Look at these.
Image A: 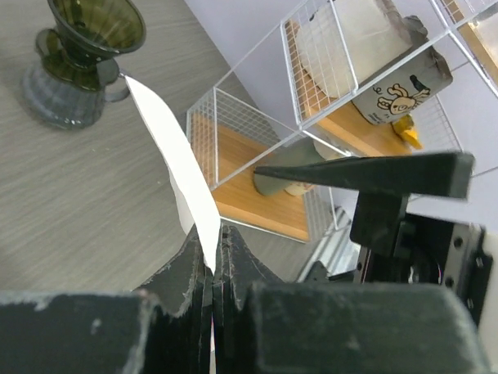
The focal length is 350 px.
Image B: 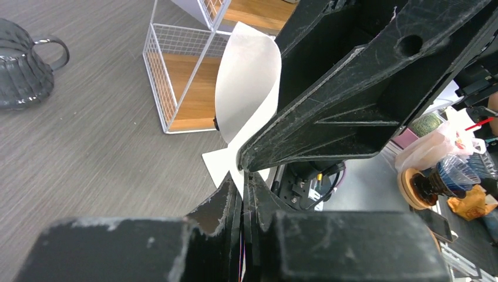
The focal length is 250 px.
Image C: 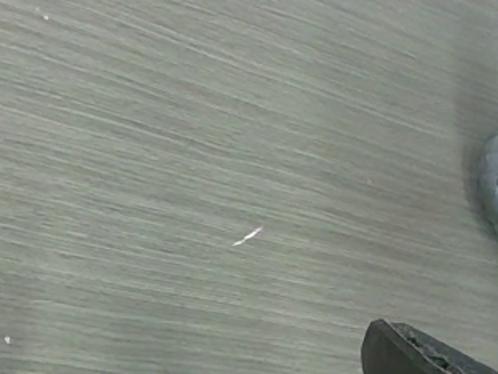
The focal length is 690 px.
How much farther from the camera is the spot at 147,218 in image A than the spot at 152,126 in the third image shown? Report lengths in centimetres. 8.8 centimetres
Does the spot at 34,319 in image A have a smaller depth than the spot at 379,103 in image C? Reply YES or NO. YES
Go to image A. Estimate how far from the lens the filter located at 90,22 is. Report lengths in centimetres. Roughly 40.5 centimetres
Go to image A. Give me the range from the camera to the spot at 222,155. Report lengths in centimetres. Roughly 65.7 centimetres
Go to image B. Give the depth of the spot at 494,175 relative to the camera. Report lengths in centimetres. Roughly 68.9 centimetres
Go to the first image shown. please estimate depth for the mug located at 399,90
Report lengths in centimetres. Roughly 49.4 centimetres
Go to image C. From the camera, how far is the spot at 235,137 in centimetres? Roughly 44.7 centimetres
